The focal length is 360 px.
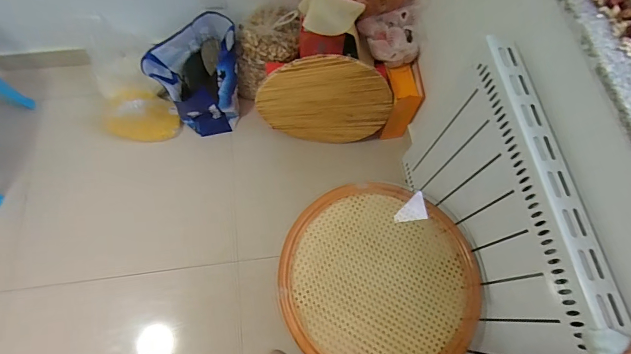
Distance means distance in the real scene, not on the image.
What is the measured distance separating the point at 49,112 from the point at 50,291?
2.300 ft

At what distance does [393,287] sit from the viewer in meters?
0.83

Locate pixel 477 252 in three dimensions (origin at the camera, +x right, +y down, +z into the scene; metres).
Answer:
(0.391, 0.183, 0.861)

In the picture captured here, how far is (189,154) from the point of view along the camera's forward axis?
1.52 metres

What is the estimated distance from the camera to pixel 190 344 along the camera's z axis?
131.3cm

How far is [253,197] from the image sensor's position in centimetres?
152.1

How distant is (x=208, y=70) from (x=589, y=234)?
1.36 metres

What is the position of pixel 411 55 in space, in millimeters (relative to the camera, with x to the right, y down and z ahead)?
(340, -434, 1267)

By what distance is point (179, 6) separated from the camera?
190.4cm

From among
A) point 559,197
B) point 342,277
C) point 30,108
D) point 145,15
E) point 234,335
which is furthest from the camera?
point 145,15

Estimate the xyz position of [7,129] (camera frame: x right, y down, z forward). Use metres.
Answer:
(-1.194, -0.185, 1.381)

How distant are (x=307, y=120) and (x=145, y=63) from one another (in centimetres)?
63.0

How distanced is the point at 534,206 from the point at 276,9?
3.701 ft

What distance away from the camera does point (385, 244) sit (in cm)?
86.6

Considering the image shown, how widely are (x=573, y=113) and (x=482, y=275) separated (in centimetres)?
40.6

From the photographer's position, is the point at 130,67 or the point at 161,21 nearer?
the point at 130,67

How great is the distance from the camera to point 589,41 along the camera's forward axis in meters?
0.60

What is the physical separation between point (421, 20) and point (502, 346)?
101.1cm

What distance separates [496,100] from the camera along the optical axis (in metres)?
0.73

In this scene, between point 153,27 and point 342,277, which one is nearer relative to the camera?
point 342,277

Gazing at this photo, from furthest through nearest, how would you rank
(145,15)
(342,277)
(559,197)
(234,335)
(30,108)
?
1. (145,15)
2. (30,108)
3. (234,335)
4. (342,277)
5. (559,197)

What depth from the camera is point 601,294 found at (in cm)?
56.6
